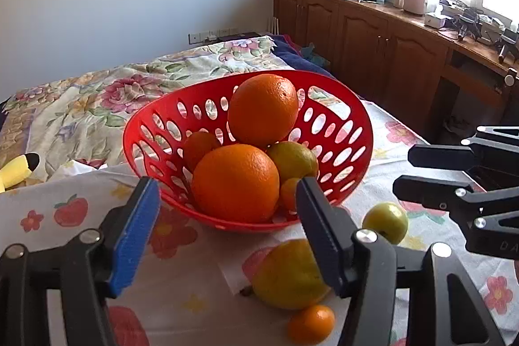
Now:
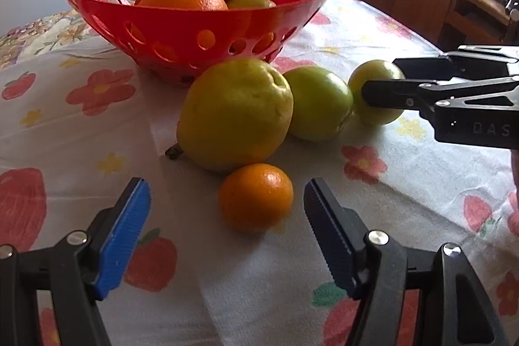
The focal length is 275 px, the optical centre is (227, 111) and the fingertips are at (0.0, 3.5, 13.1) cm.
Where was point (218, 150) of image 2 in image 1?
[289, 304]
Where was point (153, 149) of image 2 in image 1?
[228, 290]
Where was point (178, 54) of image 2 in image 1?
[241, 225]
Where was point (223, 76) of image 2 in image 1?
[294, 262]
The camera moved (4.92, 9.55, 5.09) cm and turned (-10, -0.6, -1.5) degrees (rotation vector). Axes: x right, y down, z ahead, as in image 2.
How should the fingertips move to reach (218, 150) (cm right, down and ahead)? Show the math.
In image 1: (289, 304)
Lens distortion: too large to triangulate
Estimated depth ≈ 13.5 cm
Right of the camera = (x - centre x) × depth / focal length = (218 - 227) × 13.5 / 275 = -0.4 cm
Down from the camera = (y - centre y) × depth / focal length = (150 - 111) × 13.5 / 275 = 1.9 cm
From the fingertips = (right, down, depth) - fingertips = (-0.4, 1.9, 13.5) - (0.0, 3.5, 13.1) = (-0.4, -1.6, 0.4) cm
Between the fingers? maybe
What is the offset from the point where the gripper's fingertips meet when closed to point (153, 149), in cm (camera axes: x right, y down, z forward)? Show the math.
In image 1: (228, 290)
Lens distortion: too large to triangulate
Estimated depth ≈ 18.1 cm
Right of the camera ≈ -5.1 cm
Down from the camera ≈ 2.6 cm
From the fingertips = (right, down, depth) - fingertips = (-5.1, 2.6, 18.1) - (0.0, 3.5, 13.1) = (-5.1, -0.9, 5.0) cm
Between the fingers? no
